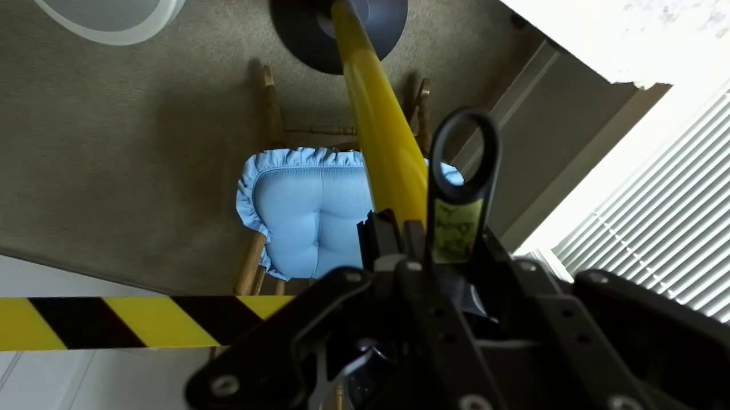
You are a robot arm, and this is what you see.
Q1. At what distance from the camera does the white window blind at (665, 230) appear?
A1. 82.5 centimeters.

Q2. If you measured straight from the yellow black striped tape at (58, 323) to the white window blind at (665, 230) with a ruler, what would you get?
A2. 96.5 centimeters.

